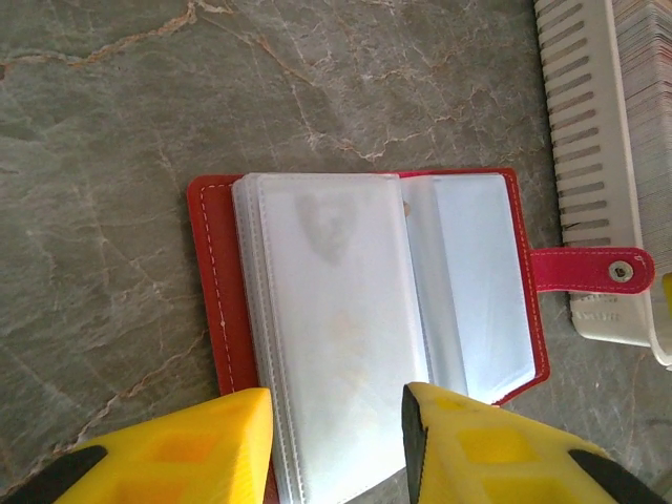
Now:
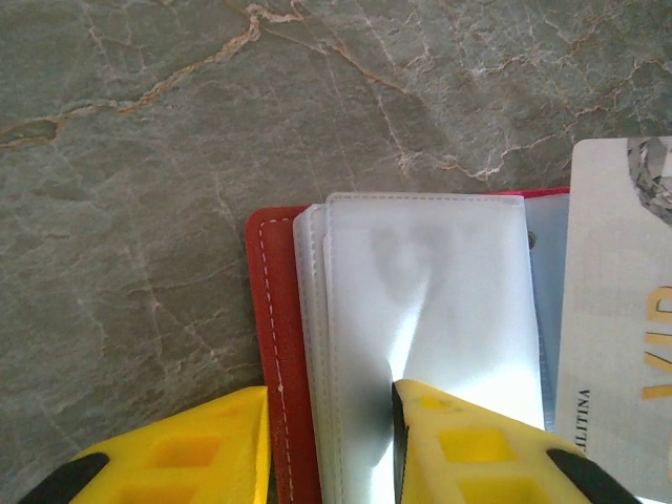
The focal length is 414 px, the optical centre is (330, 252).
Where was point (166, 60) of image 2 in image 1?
[113, 26]
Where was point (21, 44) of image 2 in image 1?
out of view
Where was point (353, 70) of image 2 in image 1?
[272, 62]
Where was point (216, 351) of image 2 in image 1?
[158, 283]
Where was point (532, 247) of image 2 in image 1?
[408, 215]
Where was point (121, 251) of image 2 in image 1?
[70, 190]
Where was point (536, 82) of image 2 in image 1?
[408, 92]
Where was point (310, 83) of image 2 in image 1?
[238, 66]
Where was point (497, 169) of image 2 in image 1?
[381, 154]
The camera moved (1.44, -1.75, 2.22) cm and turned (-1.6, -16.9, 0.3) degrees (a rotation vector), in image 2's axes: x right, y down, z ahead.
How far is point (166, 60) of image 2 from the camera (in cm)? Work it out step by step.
In image 1: (113, 26)
Lens distortion: small
Without the rotation = (113, 26) rotated by (1.6, 16.9, -0.3) degrees = (248, 35)
Shift in x = 248 − 166 = 82 px
Pixels from centre = 248 − 330 = -82 px
Depth = (focal length × move right − pixels from centre × move ahead) ÷ shift = (414 × 1.44 − (-82) × 2.22) ÷ 82 = (596.16 − (-182.04)) ÷ 82 = 778.2 ÷ 82 = 9.5 cm
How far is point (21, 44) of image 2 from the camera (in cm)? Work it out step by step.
In image 1: out of view, so can't triangulate
Depth by eye ≈ 8.7 cm
